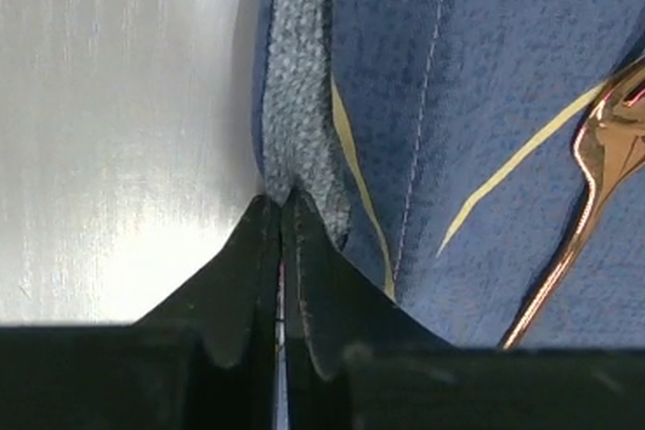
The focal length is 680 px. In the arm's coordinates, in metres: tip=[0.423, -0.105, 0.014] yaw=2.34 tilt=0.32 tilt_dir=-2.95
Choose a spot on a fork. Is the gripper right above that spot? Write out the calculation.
Fork: pixel (630, 122)
Going straight down, the gripper lands at: (281, 210)
Error right in the picture ≈ 0.075 m
Error up in the picture ≈ 0.017 m
Picture right, in the arm's axes = (cos(yaw), sin(yaw)) = (cos(2.34), sin(2.34)) = (-0.696, 0.718)
Picture up, in the arm's axes = (-sin(yaw), cos(yaw)) = (-0.718, -0.696)
Move = error right × picture right + error up × picture up = 0.075 × (-0.696, 0.718) + 0.017 × (-0.718, -0.696) = (-0.064, 0.042) m
Goal = tip + move = (0.423, -0.105) + (-0.064, 0.042) = (0.359, -0.063) m
Distance to move = √((-0.064)² + 0.042²) = 0.077 m
Lined up (within 0.02 m)? 0.077 ≥ 0.02, so no
